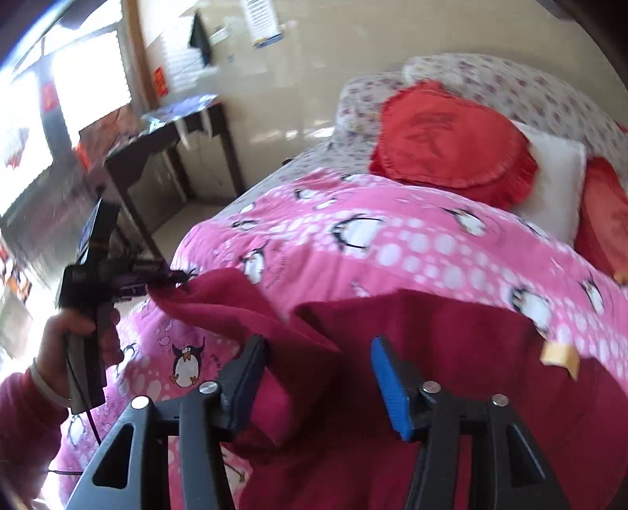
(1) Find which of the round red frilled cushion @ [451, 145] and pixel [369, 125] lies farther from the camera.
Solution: Pixel [369, 125]
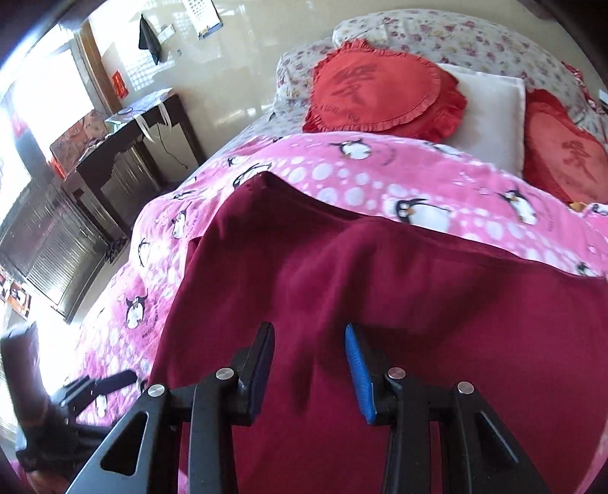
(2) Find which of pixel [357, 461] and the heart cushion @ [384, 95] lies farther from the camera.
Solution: The heart cushion @ [384, 95]
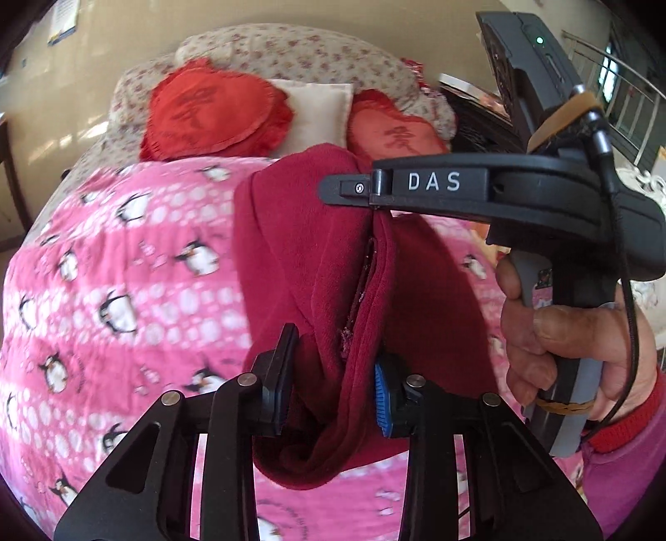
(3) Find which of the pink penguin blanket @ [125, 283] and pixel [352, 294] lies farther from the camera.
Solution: The pink penguin blanket @ [125, 283]
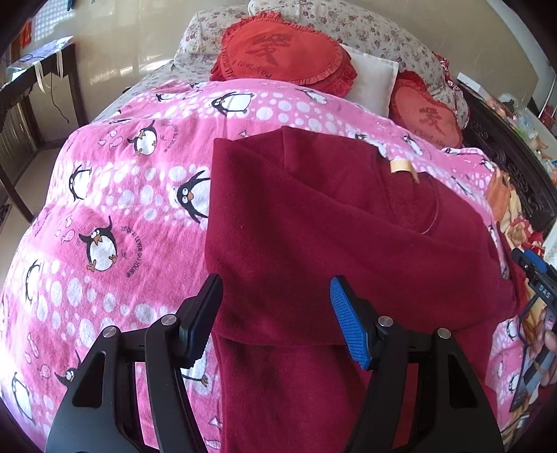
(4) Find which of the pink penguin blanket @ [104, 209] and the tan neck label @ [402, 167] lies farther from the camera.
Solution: The tan neck label
